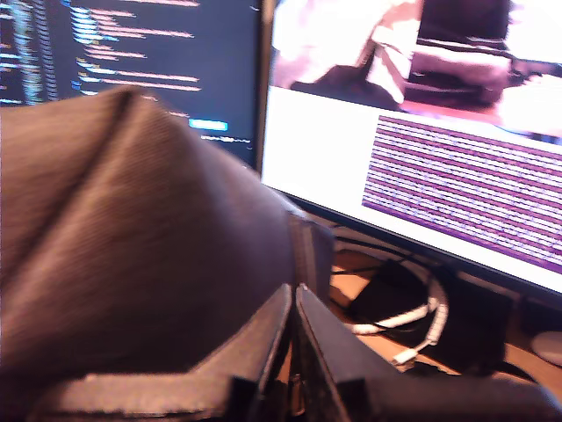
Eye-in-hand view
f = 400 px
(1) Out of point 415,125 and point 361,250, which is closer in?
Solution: point 415,125
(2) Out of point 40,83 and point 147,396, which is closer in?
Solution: point 147,396
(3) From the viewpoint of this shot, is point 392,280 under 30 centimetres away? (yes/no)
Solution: no
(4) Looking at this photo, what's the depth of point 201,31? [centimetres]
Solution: 50.3
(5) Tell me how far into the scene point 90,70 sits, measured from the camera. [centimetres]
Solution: 52.8
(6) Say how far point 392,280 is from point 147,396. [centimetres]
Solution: 55.0
